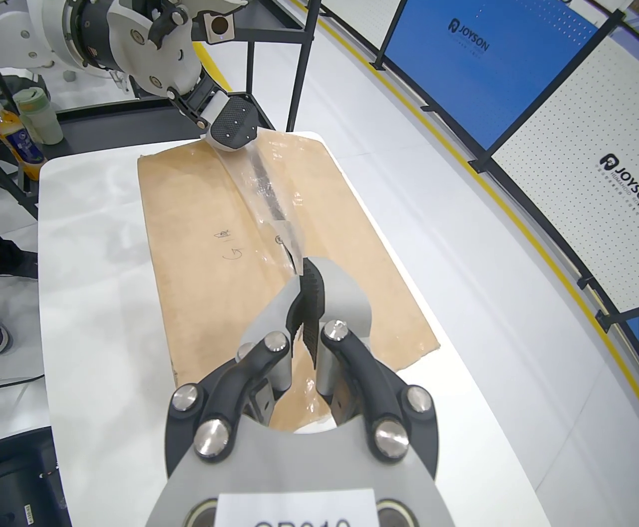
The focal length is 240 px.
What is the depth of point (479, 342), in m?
1.166
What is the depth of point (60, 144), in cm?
65.1
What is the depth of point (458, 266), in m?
1.357
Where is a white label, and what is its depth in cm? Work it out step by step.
Location: (331, 507)
Endpoints: (216, 508), (376, 508)
Size in pixels = 376 - 216 = 160 px
Actual size ≈ 3.2 cm
Depth = focal length · actual size / size in pixels = 240 · 3.2 / 160 = 4.8 cm
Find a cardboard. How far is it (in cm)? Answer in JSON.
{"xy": [218, 268], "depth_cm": 22.1}
